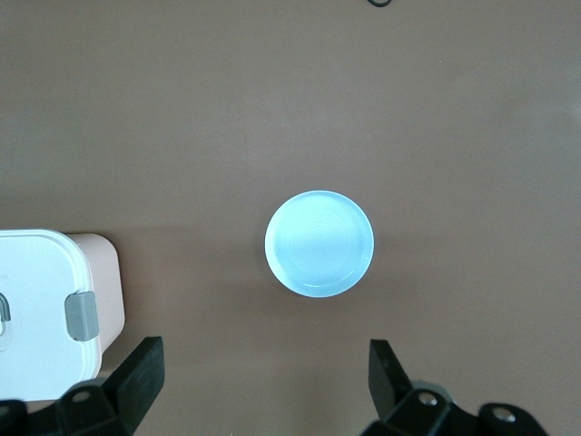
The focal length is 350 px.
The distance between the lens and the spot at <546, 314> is 62.8 cm.
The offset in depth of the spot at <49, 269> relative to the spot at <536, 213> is -14.6 cm.
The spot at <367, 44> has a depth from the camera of 57.6 cm.
